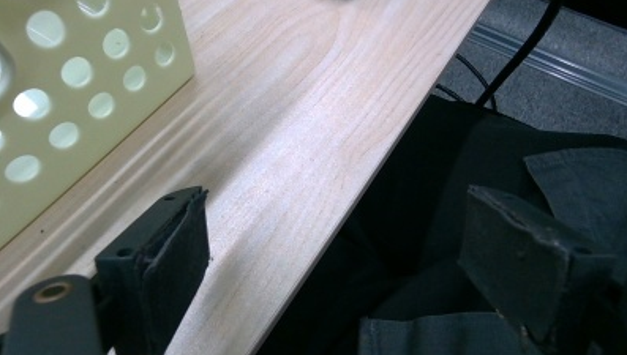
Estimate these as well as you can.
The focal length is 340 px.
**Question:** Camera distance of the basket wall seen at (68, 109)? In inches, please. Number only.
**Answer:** 4.2

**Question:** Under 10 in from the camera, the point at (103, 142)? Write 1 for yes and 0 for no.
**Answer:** 1

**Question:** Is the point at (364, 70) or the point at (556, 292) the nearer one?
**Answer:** point at (556, 292)

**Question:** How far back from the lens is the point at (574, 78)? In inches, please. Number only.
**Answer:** 48.5

